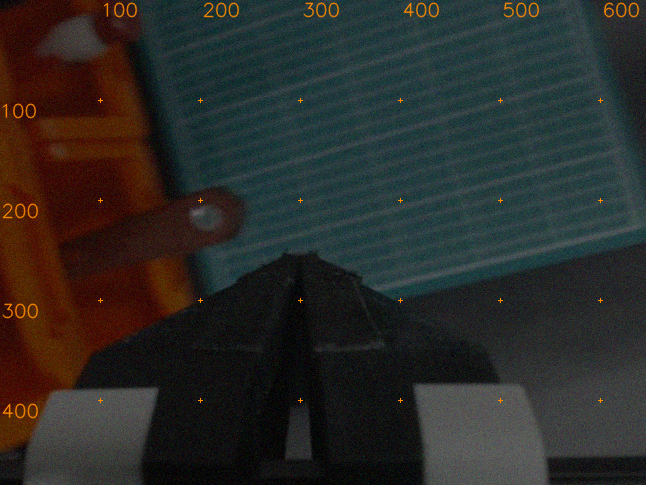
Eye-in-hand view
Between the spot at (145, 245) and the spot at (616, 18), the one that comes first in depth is the spot at (145, 245).
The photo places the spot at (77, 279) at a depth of 32.5 centimeters.
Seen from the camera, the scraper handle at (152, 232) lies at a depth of 28.7 centimeters.
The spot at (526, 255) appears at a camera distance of 41.7 centimeters.
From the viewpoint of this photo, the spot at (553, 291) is 44.0 centimeters away.
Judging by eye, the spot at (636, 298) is 42.9 centimeters from the camera.
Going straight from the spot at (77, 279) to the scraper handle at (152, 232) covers 6.5 centimeters.
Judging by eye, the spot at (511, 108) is 41.5 centimeters from the camera.
